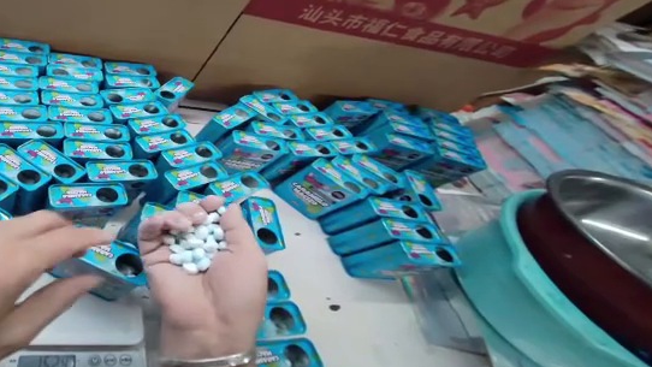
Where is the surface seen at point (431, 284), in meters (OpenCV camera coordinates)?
(0.122, 0.183, 0.718)

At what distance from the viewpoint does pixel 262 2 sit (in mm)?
511

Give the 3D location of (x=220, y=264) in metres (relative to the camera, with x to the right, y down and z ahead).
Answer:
(-0.066, 0.075, 0.274)

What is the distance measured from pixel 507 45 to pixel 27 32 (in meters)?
0.763

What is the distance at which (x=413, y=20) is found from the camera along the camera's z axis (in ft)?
2.171

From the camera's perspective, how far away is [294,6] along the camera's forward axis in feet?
1.784

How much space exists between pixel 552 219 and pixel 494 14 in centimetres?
37.6

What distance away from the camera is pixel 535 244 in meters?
0.603

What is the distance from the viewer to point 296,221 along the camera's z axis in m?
0.627

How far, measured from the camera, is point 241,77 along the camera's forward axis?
66.8cm

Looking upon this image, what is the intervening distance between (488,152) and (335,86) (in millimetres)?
399

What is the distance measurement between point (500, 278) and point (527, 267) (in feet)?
0.157

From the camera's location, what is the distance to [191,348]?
24.2cm

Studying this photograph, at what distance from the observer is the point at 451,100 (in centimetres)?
94.2

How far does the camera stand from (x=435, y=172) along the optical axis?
843 mm

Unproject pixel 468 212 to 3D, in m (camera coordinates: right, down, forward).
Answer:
(0.193, 0.053, 0.817)
